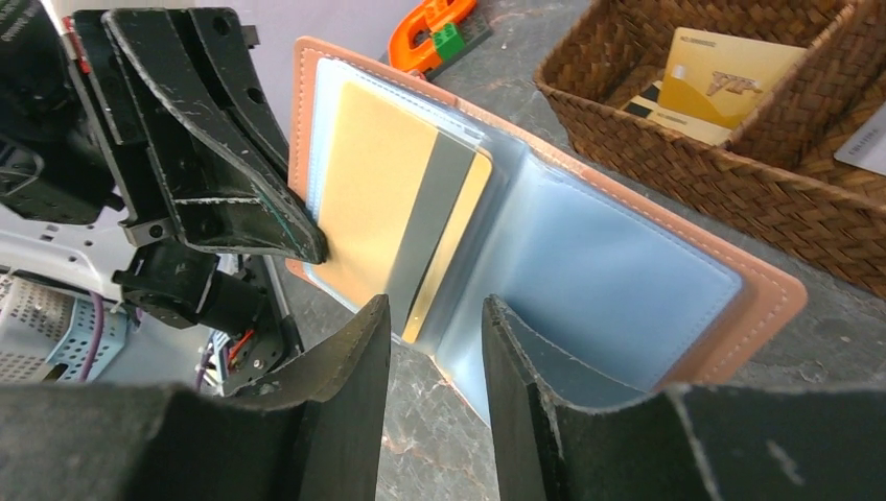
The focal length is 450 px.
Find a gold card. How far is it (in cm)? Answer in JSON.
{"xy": [724, 70], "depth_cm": 28.5}
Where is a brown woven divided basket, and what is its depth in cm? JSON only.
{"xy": [801, 200], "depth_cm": 19.8}
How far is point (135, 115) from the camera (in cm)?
18.5
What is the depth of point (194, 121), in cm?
17.6
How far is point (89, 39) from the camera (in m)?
0.171
